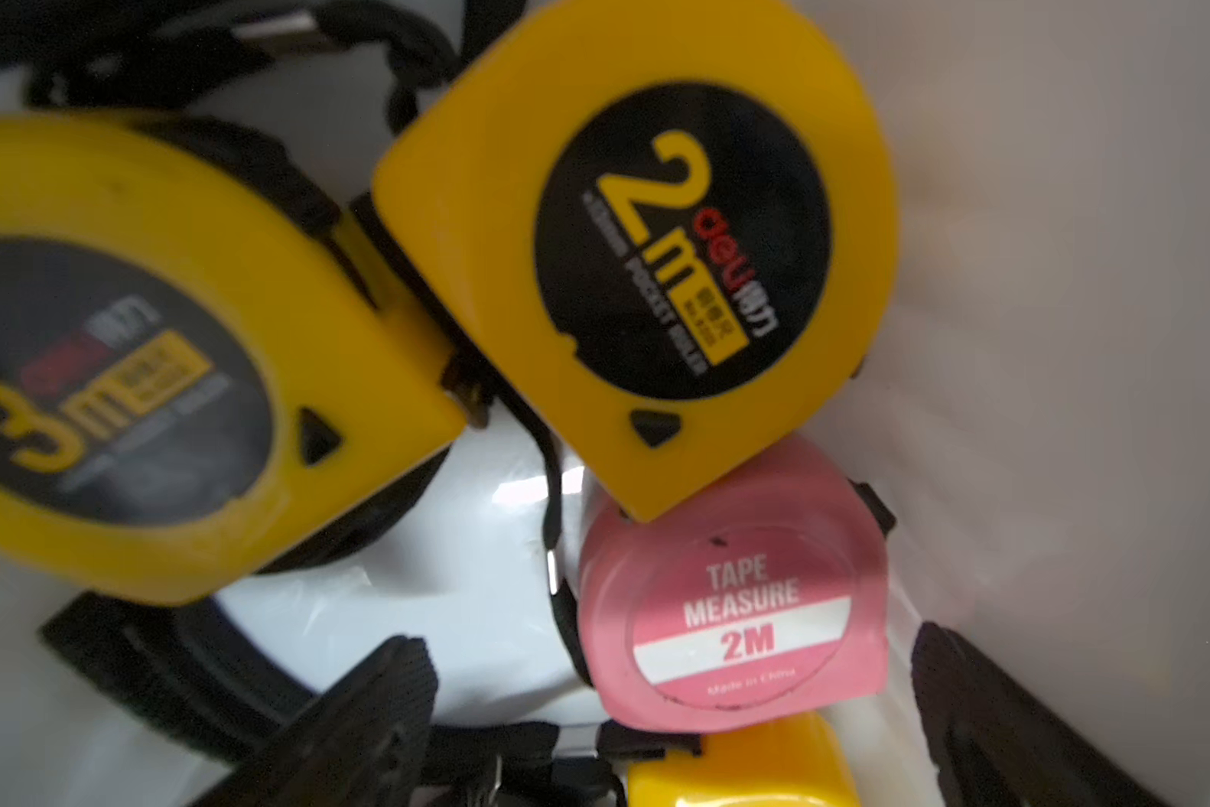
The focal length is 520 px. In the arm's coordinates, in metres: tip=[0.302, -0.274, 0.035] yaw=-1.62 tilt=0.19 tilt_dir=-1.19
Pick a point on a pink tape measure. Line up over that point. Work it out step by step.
Pink tape measure: at (734, 603)
Spot straight below the gripper: (673, 657)
Error right in the picture ≈ 0.011 m
Error up in the picture ≈ 0.012 m
Picture right, in the arm's axes = (cos(yaw), sin(yaw)) = (cos(-1.62), sin(-1.62)) = (-0.049, -0.999)
Picture up, in the arm's axes = (-sin(yaw), cos(yaw)) = (0.999, -0.049)
Move = error right × picture right + error up × picture up = 0.011 × (-0.049, -0.999) + 0.012 × (0.999, -0.049) = (0.011, -0.012) m
New position = tip + move = (0.302, -0.274) + (0.011, -0.012) = (0.313, -0.286) m
Length of the move = √(0.011² + (-0.012)²) = 0.016 m
Already lined up (within 0.02 m)? 0.016 < 0.02, so yes
